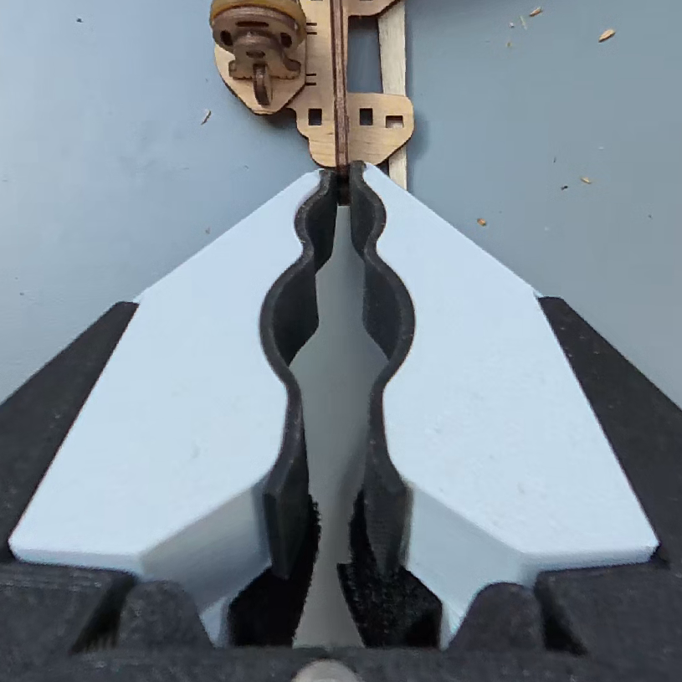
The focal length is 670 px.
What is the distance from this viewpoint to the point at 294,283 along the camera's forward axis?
101 millimetres

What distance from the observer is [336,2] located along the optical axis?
14.6cm

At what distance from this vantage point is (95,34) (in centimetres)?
16.0

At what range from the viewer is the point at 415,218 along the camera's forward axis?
112 mm

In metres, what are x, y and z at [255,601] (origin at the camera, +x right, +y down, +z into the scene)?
(-0.019, 0.055, 0.158)

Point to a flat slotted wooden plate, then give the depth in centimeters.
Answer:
(322, 94), 15.4 centimeters

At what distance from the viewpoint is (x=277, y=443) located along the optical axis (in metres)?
0.08

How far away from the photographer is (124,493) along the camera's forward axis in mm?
74

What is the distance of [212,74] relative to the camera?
0.16 metres

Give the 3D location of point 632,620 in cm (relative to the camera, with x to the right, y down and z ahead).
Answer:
(2.5, 2.4, 6.3)

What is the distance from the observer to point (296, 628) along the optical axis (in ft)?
0.52
